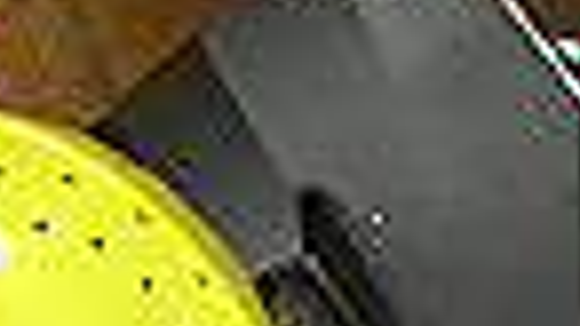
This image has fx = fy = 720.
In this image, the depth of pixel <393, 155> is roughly 593 mm.
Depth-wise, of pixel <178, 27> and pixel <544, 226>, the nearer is pixel <544, 226>.
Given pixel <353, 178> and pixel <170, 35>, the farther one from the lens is pixel <170, 35>.
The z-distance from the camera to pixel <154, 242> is 147 mm.
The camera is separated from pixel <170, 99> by 733 mm.
